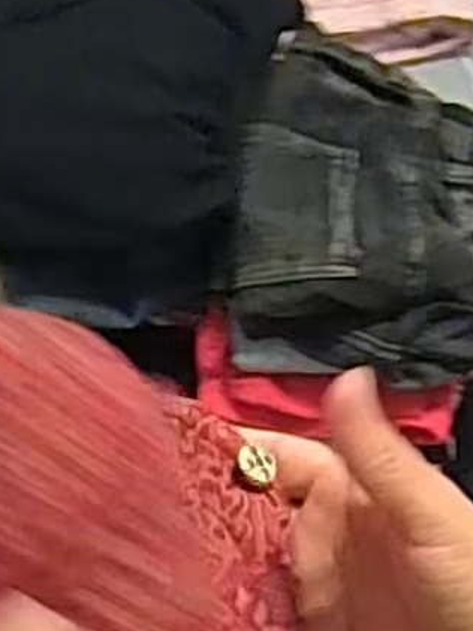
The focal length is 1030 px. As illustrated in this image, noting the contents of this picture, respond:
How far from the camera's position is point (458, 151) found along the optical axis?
0.80 meters

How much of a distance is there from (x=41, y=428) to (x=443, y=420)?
551mm

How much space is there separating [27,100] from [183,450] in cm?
45.6

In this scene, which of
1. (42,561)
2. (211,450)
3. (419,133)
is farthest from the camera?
(419,133)

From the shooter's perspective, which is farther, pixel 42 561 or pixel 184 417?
pixel 184 417

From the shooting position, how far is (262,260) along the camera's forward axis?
730 mm

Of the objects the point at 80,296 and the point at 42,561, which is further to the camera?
the point at 80,296

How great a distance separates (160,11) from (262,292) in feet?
0.70

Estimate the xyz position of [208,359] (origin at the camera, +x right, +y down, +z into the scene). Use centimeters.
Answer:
(-2.2, 3.5, 80.7)

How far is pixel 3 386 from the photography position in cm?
26.2

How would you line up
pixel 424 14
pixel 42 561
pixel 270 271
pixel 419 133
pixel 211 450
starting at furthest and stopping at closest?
pixel 424 14 > pixel 419 133 > pixel 270 271 > pixel 211 450 > pixel 42 561

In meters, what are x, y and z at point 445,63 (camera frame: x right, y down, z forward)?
(0.253, -0.302, 1.329)

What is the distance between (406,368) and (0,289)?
0.32 metres

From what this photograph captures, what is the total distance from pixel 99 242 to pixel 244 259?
0.12m

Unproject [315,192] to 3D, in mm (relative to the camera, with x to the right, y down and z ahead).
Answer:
(57, -88, 775)

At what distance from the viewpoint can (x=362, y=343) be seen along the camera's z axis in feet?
2.44

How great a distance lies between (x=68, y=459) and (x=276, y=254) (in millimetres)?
470

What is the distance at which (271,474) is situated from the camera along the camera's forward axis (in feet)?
1.21

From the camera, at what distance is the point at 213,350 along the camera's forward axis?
805 millimetres

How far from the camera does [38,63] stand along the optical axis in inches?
30.27

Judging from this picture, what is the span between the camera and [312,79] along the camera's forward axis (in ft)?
2.74

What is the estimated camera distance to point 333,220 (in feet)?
2.49
